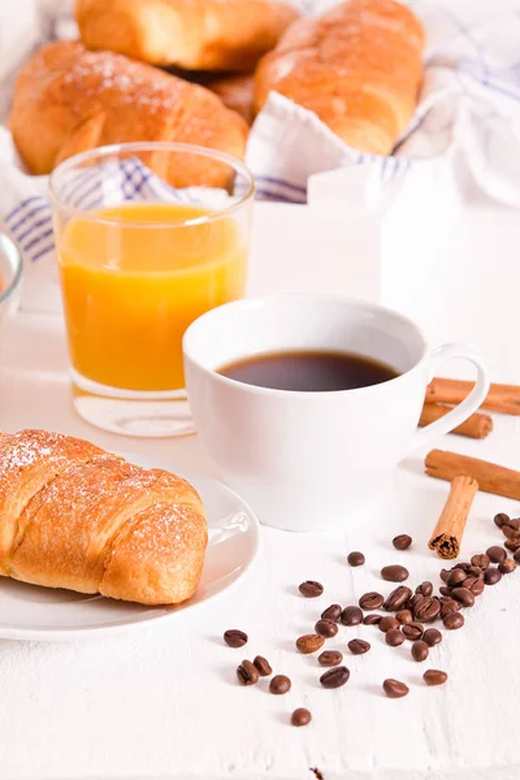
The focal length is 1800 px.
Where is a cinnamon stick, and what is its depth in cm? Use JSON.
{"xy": [454, 518], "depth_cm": 67.2}
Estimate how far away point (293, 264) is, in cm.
82.7
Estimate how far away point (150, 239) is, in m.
0.713
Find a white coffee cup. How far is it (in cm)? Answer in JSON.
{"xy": [313, 428], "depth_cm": 64.8}
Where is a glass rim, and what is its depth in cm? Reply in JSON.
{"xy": [139, 148], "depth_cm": 78.4}
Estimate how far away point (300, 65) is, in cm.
90.5
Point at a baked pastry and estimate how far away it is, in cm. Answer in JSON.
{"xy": [116, 112], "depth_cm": 86.0}
